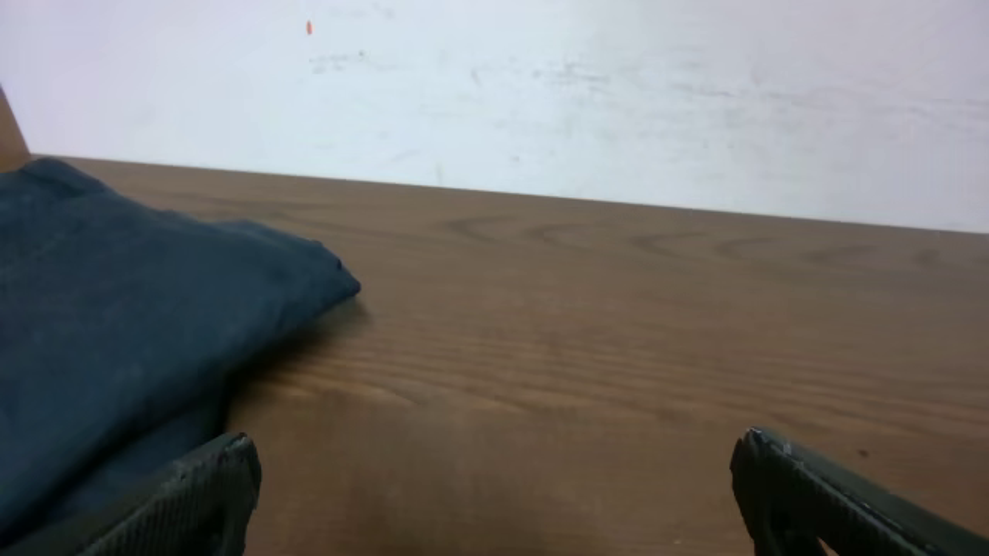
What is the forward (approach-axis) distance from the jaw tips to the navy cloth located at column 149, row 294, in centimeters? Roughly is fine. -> 15 cm more.
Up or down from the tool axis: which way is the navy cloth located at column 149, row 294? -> It's down in the gripper's frame.
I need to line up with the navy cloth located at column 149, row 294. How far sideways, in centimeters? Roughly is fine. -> About 18 cm to the left.
